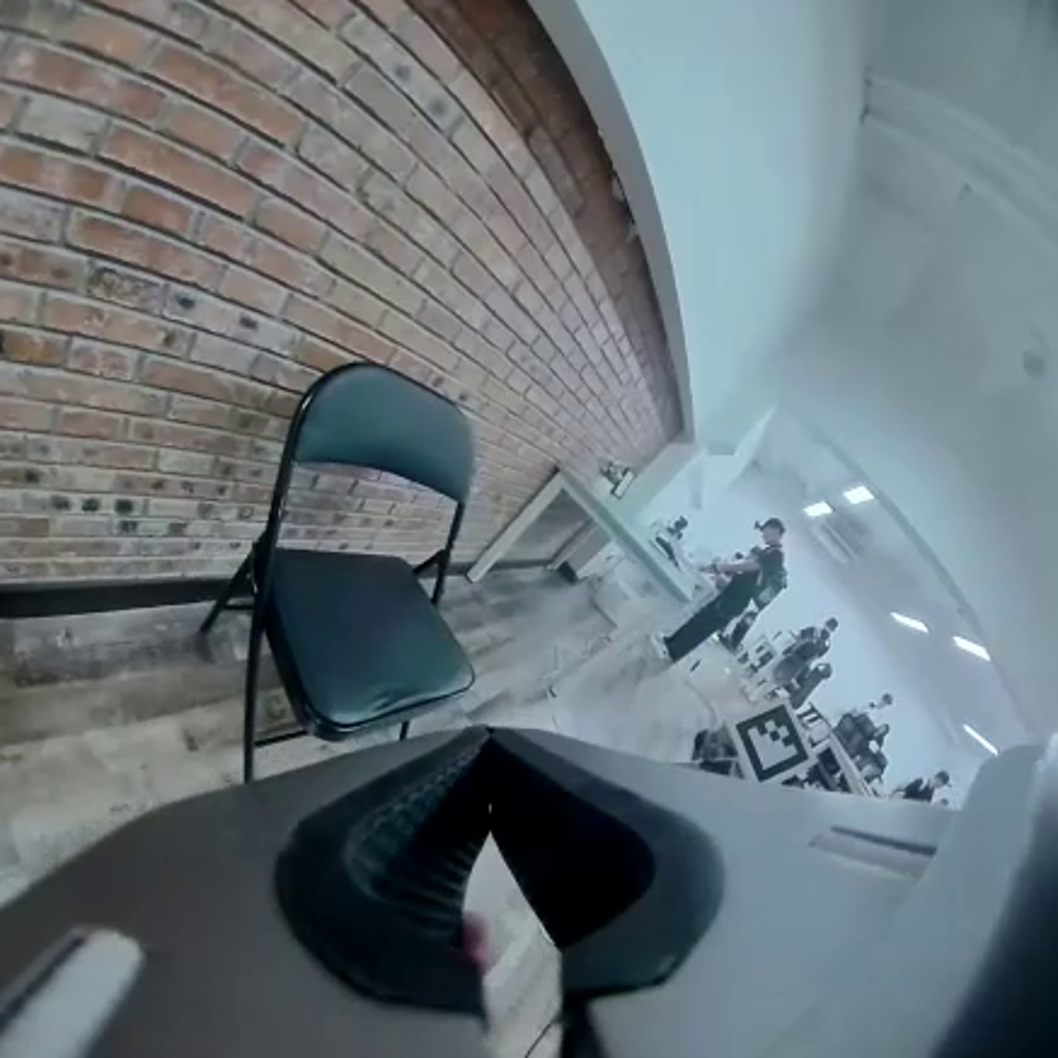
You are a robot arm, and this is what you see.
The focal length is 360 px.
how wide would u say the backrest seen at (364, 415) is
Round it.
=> Around 18 centimeters
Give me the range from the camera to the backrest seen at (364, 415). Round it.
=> Around 58 centimeters
